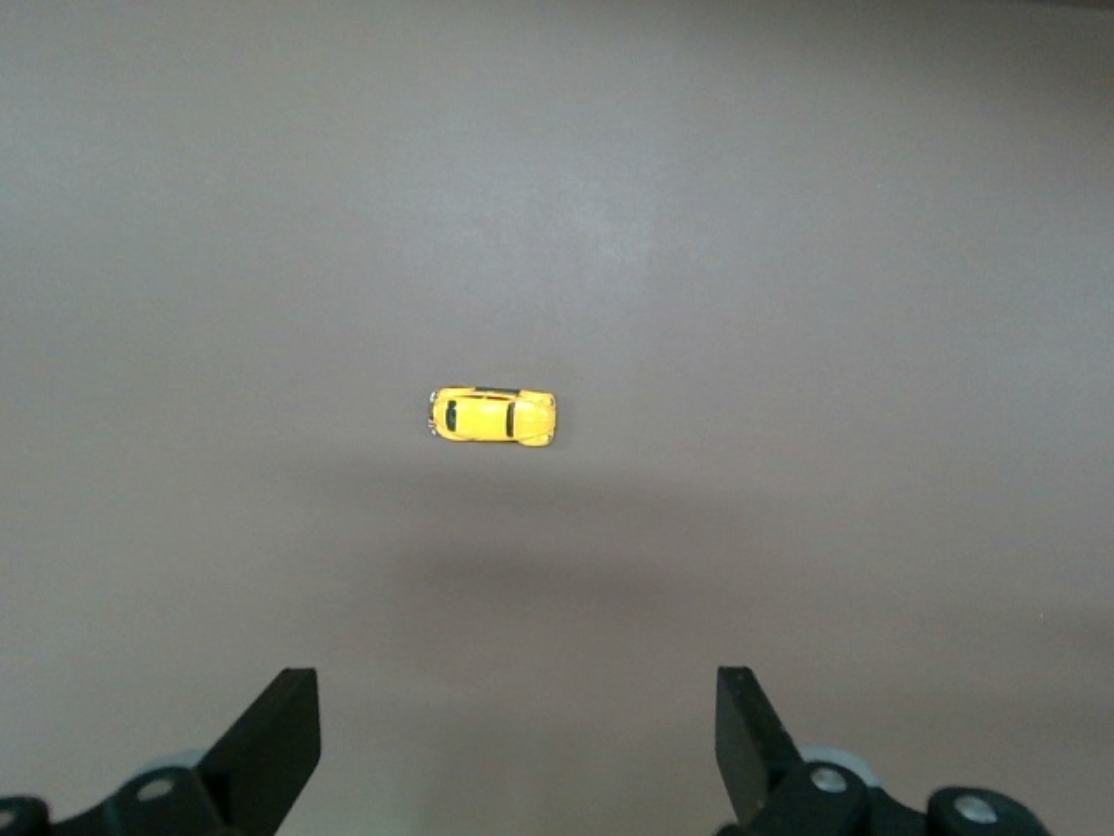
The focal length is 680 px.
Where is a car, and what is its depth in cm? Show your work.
Position in the image: (493, 418)
Edges: (431, 413), (556, 420)
Size in pixels = sqrt((556 - 431)^2 + (420 - 413)^2) = 125 px
True size ≈ 10.7 cm
Distance from the camera = focal length * true size / size in pixels = 680 * 10.7 / 125 = 58.2 cm
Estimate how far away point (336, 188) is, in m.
0.57
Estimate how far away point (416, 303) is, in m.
0.58
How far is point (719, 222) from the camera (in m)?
0.57
